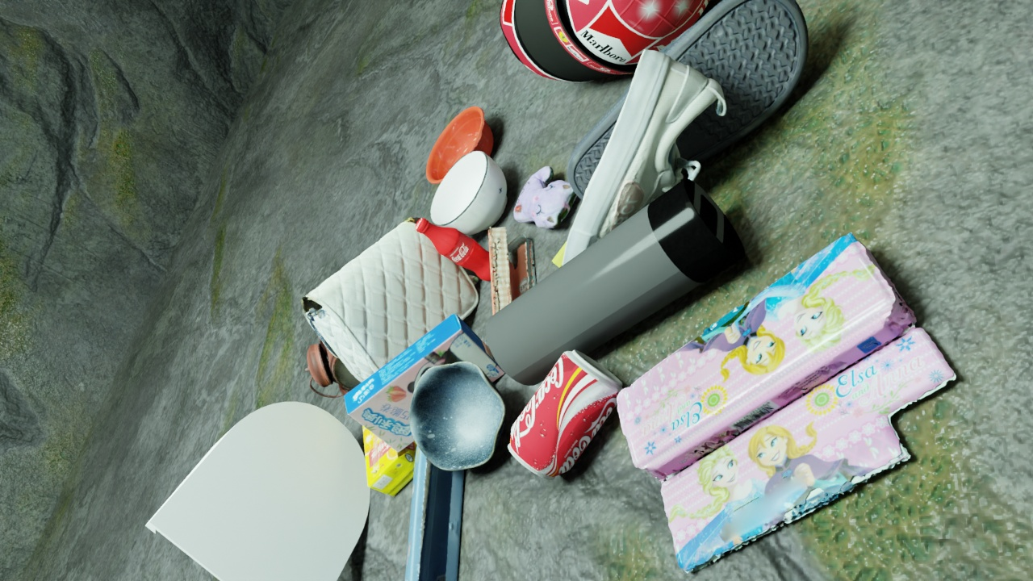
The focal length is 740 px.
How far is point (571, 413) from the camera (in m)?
0.62
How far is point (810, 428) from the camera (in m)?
0.51
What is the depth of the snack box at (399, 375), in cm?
79.9
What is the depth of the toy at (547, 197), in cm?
87.3
